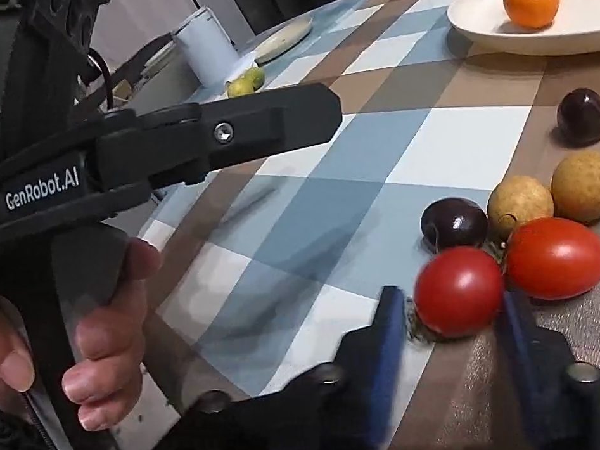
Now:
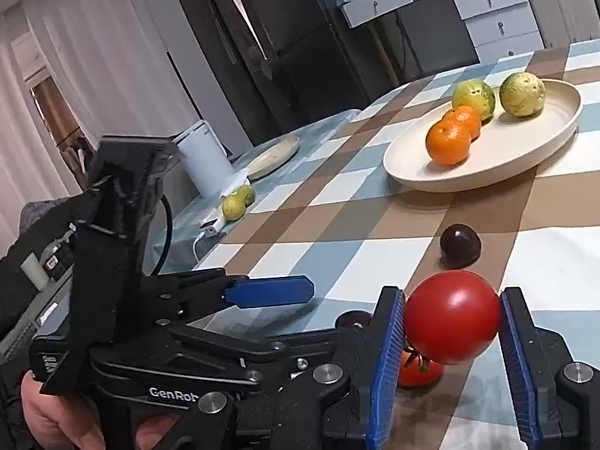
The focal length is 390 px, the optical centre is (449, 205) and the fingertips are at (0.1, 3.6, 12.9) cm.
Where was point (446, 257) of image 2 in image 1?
[568, 127]
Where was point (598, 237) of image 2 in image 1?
out of view
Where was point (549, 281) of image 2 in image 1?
out of view
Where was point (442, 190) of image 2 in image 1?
[532, 52]
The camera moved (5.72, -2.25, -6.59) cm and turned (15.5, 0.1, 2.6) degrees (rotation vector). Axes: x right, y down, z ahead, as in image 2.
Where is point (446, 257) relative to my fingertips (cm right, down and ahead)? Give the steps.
Match in image 1: (568, 127)
Lens distortion: small
Without the rotation = (568, 127) rotated by (-15.5, -0.1, -2.6) degrees = (564, 228)
Parallax in x = 564 − 446 = 118 px
Pixels from centre = 564 − 449 = 115 px
Depth = (focal length × move right − pixels from centre × move ahead) / parallax = (390 × 5.72 − 115 × (-6.59)) / 118 = (2230.8 − (-757.85)) / 118 = 2988.65 / 118 = 25.3 cm
Right of the camera = (x − centre x) × depth / focal length = (446 − 449) × 25.3 / 390 = -0.2 cm
Down from the camera = (y − centre y) × depth / focal length = (257 − 205) × 25.3 / 390 = 3.4 cm
From the fingertips = (right, down, depth) − fingertips = (-0.2, 3.4, 25.3) − (0.1, 3.6, 12.9) = (-0.3, -0.2, 12.4) cm
Is that point where the fingertips would close? no
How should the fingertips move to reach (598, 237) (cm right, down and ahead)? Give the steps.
Match in image 1: out of view, so can't triangulate
Estimated depth ≈ 22.0 cm
Right of the camera ≈ 8.9 cm
Down from the camera ≈ 1.9 cm
From the fingertips = (right, down, depth) − fingertips = (8.9, 1.9, 22.0) − (0.1, 3.6, 12.9) = (8.8, -1.7, 9.1) cm
Is that point where the fingertips would close? no
